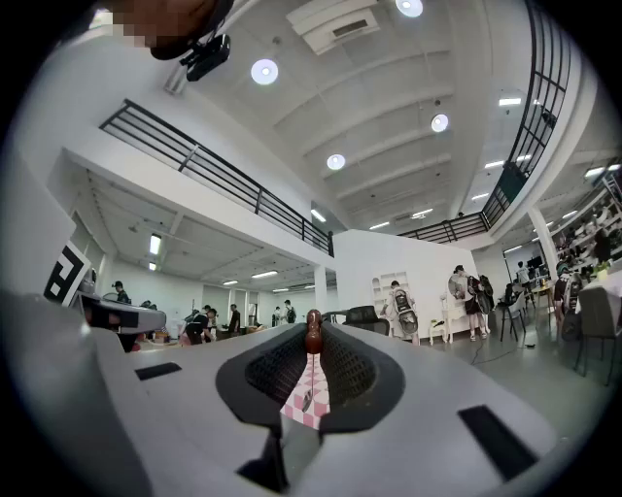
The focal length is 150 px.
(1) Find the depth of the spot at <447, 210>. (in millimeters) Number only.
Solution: 7149
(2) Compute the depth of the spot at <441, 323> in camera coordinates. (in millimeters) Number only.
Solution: 2552
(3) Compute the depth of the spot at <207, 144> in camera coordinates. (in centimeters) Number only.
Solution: 208.7
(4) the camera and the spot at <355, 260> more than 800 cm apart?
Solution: no
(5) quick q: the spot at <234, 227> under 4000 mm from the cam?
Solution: yes
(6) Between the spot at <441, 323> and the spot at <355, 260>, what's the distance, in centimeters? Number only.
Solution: 291.3
